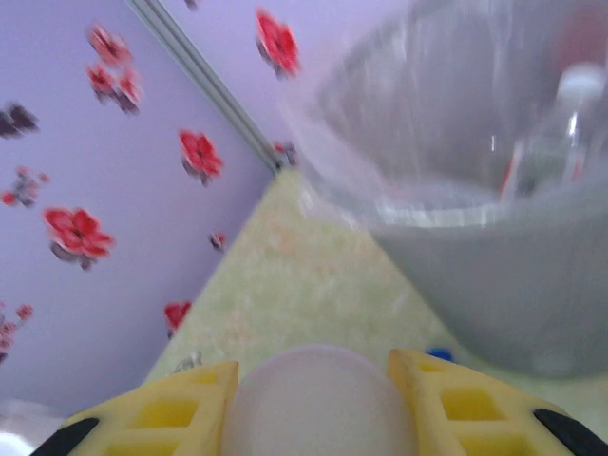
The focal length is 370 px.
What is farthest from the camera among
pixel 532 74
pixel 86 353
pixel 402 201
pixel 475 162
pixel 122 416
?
pixel 86 353

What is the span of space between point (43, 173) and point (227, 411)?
65.2cm

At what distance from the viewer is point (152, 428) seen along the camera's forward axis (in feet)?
0.199

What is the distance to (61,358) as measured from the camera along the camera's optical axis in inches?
24.02

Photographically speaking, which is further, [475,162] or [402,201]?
[475,162]

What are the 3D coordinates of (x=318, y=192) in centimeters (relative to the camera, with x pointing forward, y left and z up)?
(21.9, -0.7, 2.1)

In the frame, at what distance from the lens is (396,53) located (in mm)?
322

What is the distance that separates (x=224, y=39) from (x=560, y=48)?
0.535 meters

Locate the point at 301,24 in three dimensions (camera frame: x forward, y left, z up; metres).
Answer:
(0.553, 0.008, 0.307)

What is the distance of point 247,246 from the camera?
2.368 feet

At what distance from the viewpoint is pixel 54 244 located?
59.1cm

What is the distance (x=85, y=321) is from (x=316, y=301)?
1.343ft

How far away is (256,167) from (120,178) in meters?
0.309

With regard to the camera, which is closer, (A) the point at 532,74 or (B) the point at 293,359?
(B) the point at 293,359

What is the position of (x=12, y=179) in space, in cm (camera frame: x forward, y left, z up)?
(54.7, 43.9, 7.4)

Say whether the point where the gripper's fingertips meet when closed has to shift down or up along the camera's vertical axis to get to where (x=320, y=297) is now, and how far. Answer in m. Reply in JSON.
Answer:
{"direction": "down", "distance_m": 0.066}

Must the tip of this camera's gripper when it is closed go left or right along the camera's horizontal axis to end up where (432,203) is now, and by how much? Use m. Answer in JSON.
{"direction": "right", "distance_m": 0.056}

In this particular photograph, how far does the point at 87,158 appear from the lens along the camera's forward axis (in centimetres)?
61.6

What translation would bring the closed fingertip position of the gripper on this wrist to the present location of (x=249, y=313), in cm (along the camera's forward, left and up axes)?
(51.1, 9.5, -10.3)

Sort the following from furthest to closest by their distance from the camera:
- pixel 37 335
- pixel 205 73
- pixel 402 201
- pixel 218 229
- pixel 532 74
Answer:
pixel 218 229 > pixel 205 73 > pixel 37 335 > pixel 532 74 > pixel 402 201

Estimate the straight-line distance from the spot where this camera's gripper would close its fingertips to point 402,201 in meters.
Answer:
0.108

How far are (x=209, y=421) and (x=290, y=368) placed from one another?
20 millimetres

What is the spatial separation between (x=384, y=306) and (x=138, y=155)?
511mm

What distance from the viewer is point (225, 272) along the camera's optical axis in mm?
709

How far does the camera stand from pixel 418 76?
33.2cm

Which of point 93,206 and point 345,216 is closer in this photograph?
point 345,216

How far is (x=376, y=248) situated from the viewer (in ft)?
1.795
